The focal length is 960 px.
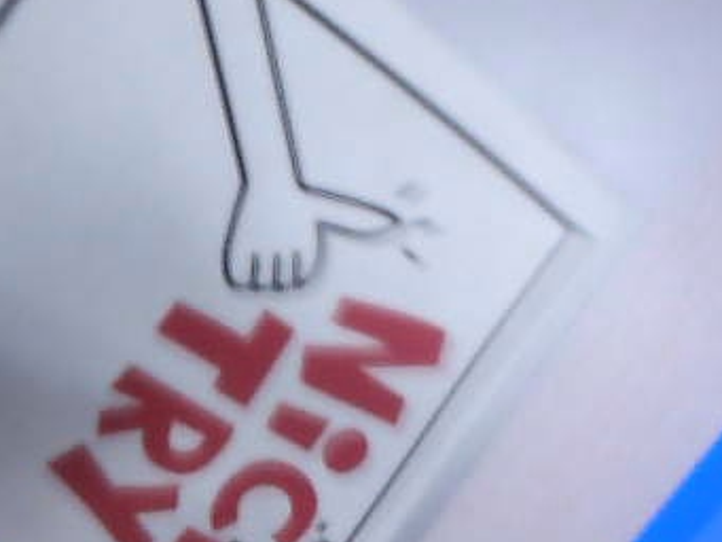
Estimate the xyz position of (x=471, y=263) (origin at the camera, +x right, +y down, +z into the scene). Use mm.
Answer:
(16, -1, 144)

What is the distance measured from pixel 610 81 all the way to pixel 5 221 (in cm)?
8.7

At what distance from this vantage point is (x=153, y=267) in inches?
4.97

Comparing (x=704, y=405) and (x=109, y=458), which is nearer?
(x=109, y=458)

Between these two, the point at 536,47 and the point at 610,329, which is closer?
the point at 536,47

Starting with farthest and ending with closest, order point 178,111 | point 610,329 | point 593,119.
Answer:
point 610,329 → point 593,119 → point 178,111

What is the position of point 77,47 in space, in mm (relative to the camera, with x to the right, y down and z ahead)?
(-34, -27, 114)

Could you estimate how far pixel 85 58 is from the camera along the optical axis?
0.115 metres

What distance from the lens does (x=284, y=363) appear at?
13.9 cm

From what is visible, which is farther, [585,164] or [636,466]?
[636,466]

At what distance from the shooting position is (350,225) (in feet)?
0.442

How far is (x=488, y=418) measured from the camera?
0.523 feet

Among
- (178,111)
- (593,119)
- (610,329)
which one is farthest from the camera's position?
(610,329)

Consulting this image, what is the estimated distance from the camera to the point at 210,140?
0.404ft

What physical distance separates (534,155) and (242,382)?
54mm

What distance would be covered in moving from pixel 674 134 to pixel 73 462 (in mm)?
103

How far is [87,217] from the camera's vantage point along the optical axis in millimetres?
121

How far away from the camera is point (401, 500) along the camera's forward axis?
0.513 ft

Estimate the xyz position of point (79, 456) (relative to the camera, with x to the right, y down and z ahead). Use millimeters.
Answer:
(-38, 25, 132)

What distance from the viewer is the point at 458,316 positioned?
146 millimetres

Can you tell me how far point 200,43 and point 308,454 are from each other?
0.206 feet

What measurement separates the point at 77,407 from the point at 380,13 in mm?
66

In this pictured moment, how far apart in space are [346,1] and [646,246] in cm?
7.0
